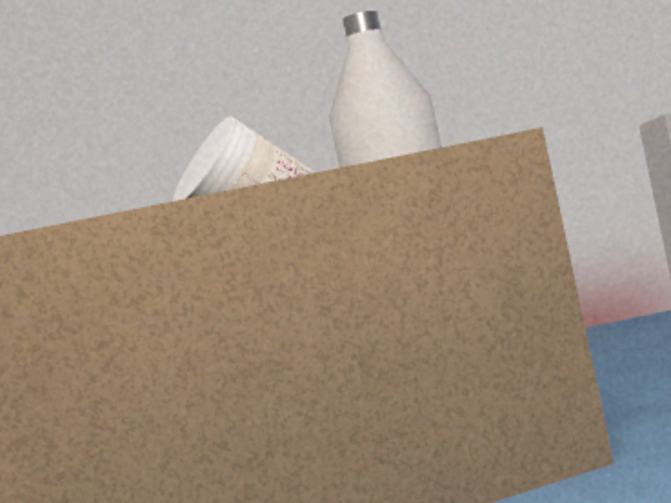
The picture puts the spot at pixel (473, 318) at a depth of 59.6cm.
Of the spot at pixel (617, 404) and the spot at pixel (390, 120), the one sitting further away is the spot at pixel (390, 120).
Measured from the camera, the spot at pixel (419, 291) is 58.9cm away.
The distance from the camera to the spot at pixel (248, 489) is 56.1cm.
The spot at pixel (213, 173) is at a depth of 65.8cm.
